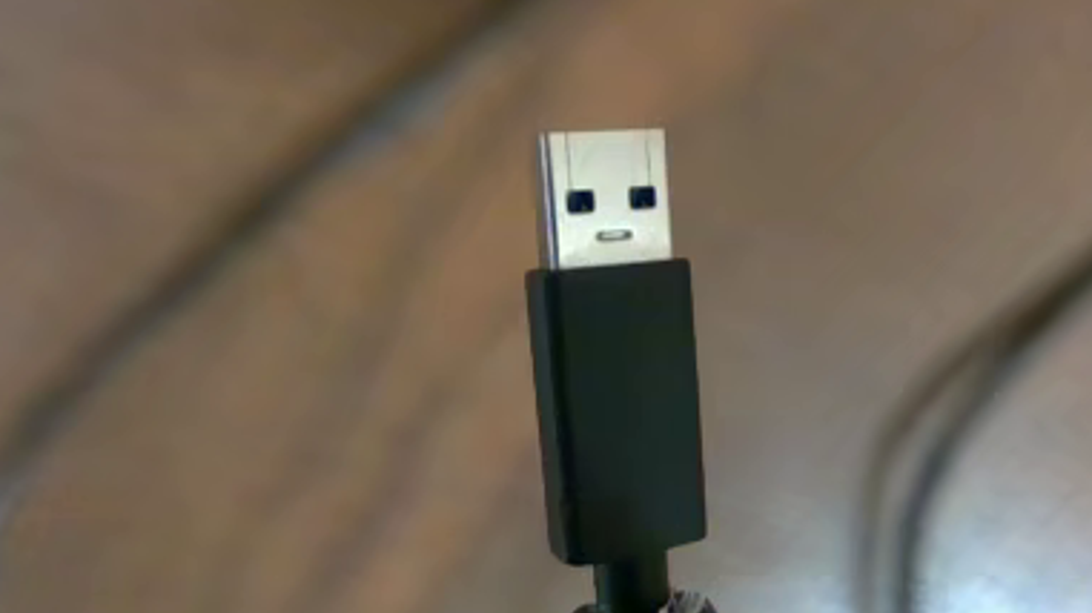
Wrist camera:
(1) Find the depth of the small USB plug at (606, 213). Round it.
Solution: 4 inches
